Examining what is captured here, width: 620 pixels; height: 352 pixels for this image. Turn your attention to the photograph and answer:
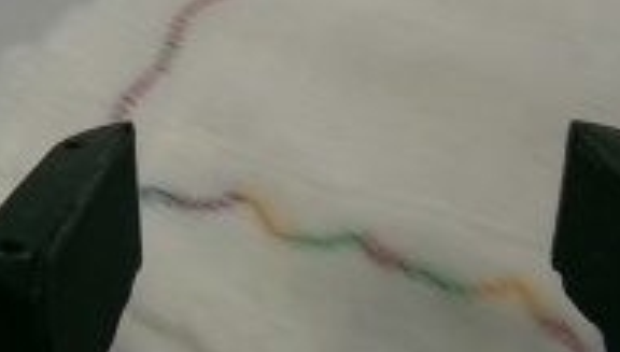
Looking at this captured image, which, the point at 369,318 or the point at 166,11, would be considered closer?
the point at 369,318

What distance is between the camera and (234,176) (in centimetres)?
14.6

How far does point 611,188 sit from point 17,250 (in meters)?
0.065

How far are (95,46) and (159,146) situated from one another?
0.136 feet

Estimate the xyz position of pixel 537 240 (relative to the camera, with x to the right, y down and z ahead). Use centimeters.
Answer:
(4.4, 1.2, 13.8)

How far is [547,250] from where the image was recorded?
13.6 cm

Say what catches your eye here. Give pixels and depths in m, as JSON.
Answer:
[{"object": "cloth", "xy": [411, 59], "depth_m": 0.158}]

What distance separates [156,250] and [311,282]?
0.032 m

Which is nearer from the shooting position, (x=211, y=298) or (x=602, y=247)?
(x=602, y=247)

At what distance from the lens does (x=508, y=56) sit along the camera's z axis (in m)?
0.156

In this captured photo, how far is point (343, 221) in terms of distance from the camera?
14.0cm

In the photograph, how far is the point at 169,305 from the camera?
0.444 ft

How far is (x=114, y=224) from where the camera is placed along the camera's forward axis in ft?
0.279

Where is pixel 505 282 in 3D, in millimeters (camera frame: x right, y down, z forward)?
(36, 19, 133)

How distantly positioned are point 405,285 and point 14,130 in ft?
0.333

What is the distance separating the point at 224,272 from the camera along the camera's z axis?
0.137m

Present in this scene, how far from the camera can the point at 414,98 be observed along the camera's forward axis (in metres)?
0.155

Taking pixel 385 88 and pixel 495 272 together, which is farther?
pixel 385 88
